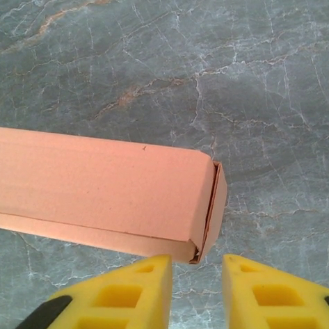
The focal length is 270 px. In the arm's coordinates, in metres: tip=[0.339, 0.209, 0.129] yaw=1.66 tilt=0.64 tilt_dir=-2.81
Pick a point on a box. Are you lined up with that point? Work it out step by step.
Box: at (83, 181)
Spot straight below the gripper: (204, 259)
Error right in the image ≈ -0.046 m
Error up in the image ≈ 0.031 m
Image right, in the arm's axes = (cos(yaw), sin(yaw)) = (cos(1.66), sin(1.66)) = (-0.089, 0.996)
Image up, in the arm's axes = (-sin(yaw), cos(yaw)) = (-0.996, -0.089)
Move = error right · image right + error up · image up = -0.046 · (-0.089, 0.996) + 0.031 · (-0.996, -0.089) = (-0.027, -0.049) m
Goal = tip + move = (0.339, 0.209) + (-0.027, -0.049) = (0.312, 0.160) m
Distance to move = √((-0.027)² + (-0.049)²) = 0.056 m
Lined up (within 0.02 m)? 0.056 ≥ 0.02, so no
